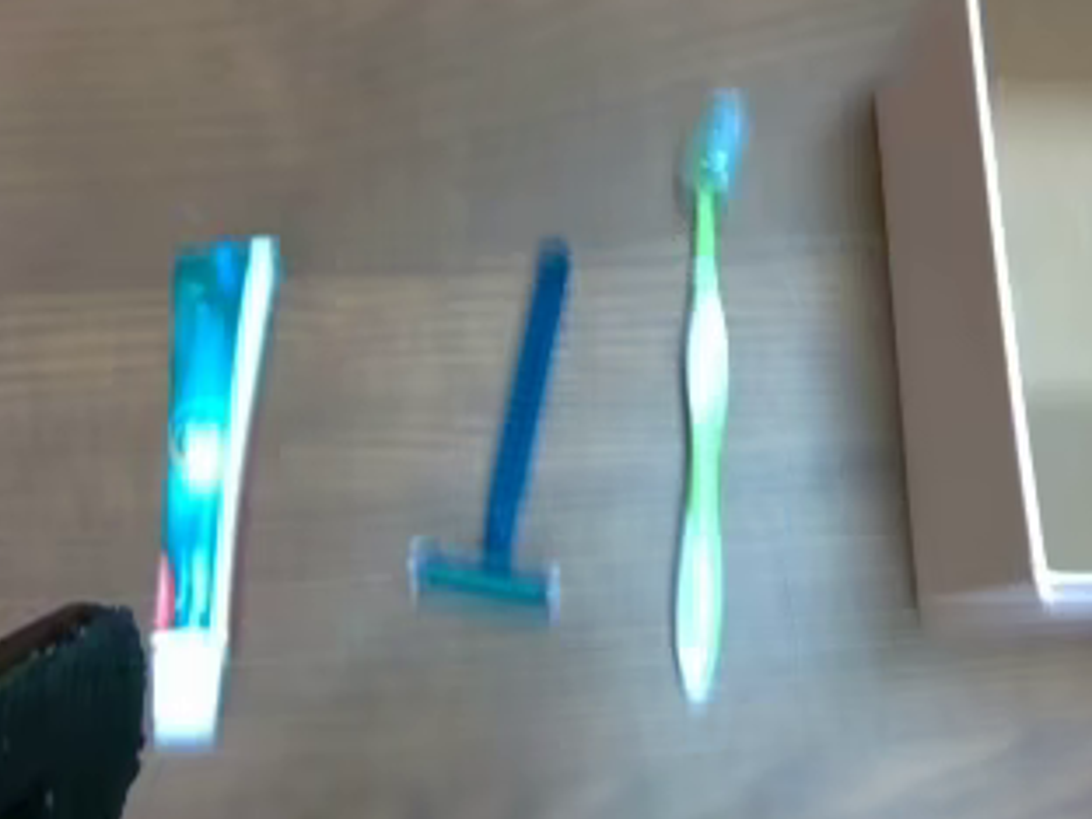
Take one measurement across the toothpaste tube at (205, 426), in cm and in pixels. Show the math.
Actual size ~ 15.0 cm
Edge pixels: (163, 743), (230, 244)
Size in the image = sqrt((230 - 163)**2 + (743 - 244)**2) = 503 px
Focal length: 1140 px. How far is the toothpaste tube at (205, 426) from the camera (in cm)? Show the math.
Distance = focal length * actual size / size in the image = 1140 * 15.0 / 503 = 34.0 cm
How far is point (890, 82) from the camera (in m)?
0.390
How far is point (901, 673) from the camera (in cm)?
34.4
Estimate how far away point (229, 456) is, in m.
0.347
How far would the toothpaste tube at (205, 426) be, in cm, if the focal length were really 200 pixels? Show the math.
Distance = focal length * actual size / size in the image = 200 * 15.0 / 503 = 6.0 cm
